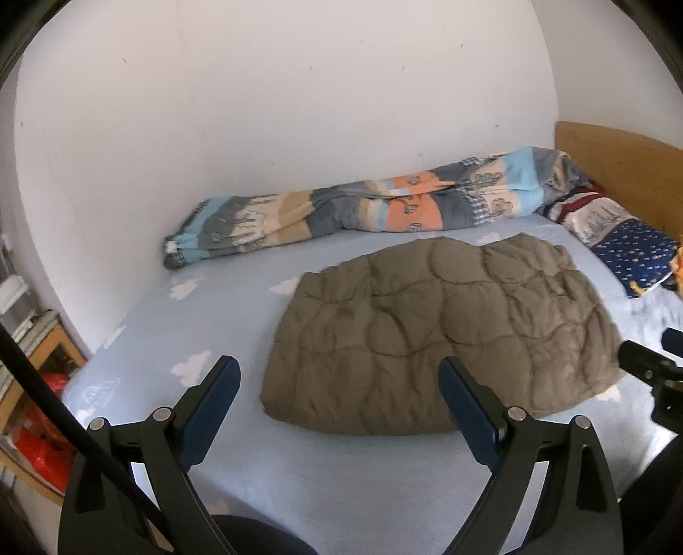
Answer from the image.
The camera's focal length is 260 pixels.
**What's the range from the camera to the white wall located at (278, 107)? A rough figure will do. Say it as you would aloud.**
One thousand forty-two millimetres.

**What's the z-distance of the pale blue sheet located at (239, 308) from the camera? A rough figure will do. Say it as you would aloud.**
Five hundred ninety-one millimetres.

**How far does the camera sit from the point at (374, 63)? A rough figure will do. Say it as you would aloud.**
Eight hundred eighty millimetres.

**Does the camera see the folded brown quilted jacket located at (444, 337) from a shorter distance than the striped blanket located at (354, 207)? (yes/no)**
Yes.

**I need to know which is nearer the camera, the point at (434, 351) or the point at (168, 198).**
The point at (434, 351).

